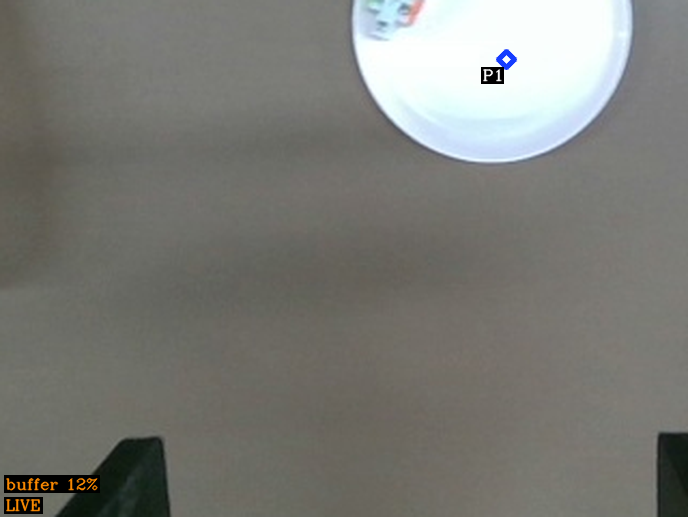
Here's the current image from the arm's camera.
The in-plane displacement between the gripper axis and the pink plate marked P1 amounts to 4.2 cm right and 7.2 cm up.
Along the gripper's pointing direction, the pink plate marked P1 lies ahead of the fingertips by 41.9 cm.
